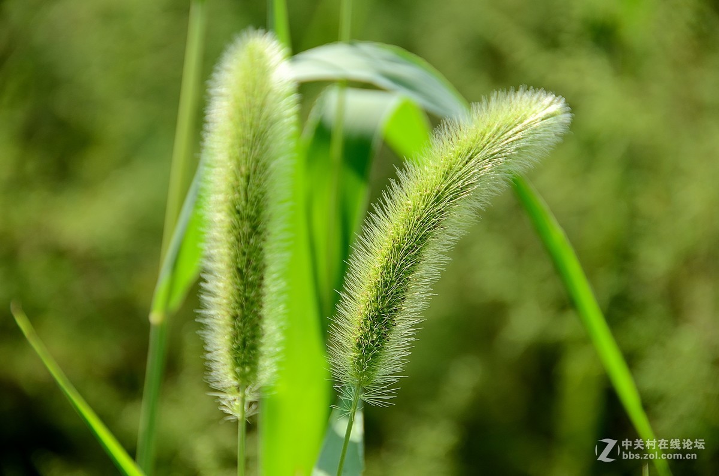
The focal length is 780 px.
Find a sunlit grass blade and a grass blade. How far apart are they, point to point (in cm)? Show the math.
Sunlit grass blade: at (381, 73), depth ≈ 15.7 cm
Grass blade: at (350, 178), depth ≈ 16.1 cm
Gap across the image ≈ 2.2 cm
Depth gap = 16.1 − 15.7 = 0.4 cm
Total distance = √(gap across the image² + depth gap²) = √(2.2² + 0.4²) = 2.2 cm
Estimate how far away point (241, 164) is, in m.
0.129
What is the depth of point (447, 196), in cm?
11.8
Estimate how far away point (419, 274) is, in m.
0.121
